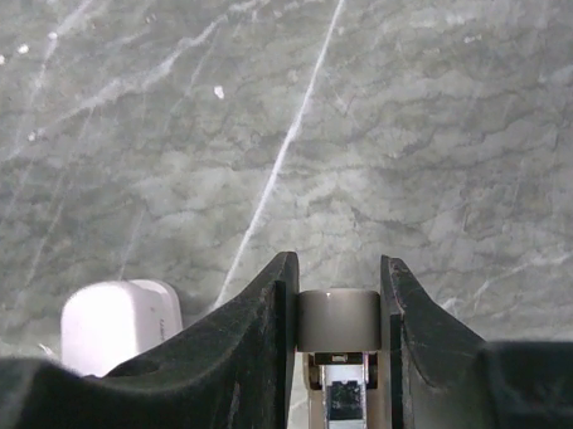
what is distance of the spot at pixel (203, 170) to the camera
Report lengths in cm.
22.5 cm
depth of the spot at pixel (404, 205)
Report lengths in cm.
21.0 cm
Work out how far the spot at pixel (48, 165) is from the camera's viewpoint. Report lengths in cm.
23.6 cm
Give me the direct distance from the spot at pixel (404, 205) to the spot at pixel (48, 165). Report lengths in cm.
14.5 cm
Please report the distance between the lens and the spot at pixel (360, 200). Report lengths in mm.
213 mm
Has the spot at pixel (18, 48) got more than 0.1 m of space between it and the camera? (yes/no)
yes
